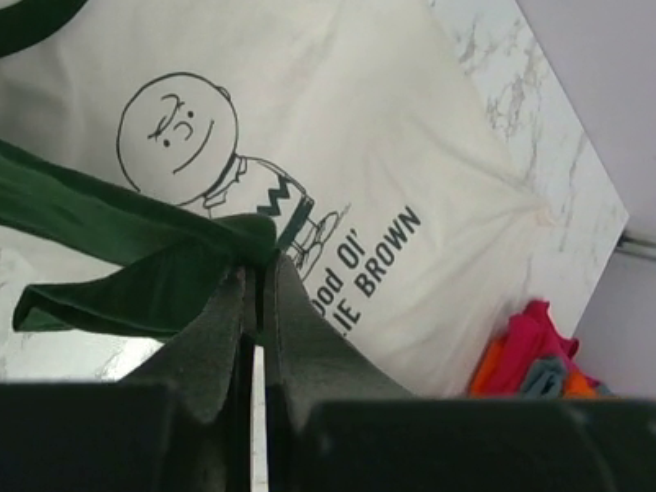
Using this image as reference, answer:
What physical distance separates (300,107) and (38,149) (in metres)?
0.21

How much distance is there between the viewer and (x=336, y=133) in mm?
531

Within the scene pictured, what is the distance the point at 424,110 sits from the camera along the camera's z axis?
598mm

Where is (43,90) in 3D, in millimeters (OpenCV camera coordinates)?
(-170, -92, 363)

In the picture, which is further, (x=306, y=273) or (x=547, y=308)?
(x=547, y=308)

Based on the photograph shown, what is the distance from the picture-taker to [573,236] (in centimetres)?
84.5

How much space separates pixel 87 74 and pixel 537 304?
0.60m

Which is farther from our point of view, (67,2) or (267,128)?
(267,128)

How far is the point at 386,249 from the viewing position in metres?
0.61

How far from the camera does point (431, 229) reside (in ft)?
2.12

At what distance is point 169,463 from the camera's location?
0.04 meters

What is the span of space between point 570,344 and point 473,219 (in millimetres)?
285

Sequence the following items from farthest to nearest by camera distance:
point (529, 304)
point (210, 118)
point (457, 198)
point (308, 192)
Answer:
1. point (529, 304)
2. point (457, 198)
3. point (308, 192)
4. point (210, 118)

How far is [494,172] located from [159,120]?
40.1 centimetres

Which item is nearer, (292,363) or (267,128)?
(292,363)

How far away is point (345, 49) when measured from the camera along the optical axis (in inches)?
20.34

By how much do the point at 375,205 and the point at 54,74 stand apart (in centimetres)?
30.6

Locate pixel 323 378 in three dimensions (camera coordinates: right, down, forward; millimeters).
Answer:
(-1, 16, 82)

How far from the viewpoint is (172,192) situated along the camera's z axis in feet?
1.45

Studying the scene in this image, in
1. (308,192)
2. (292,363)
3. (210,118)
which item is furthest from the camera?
(308,192)

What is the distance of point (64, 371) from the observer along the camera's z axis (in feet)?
1.38

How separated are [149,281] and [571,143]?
69.6 cm

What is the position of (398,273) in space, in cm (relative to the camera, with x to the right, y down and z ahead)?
(6.6, 2.6, 62.6)
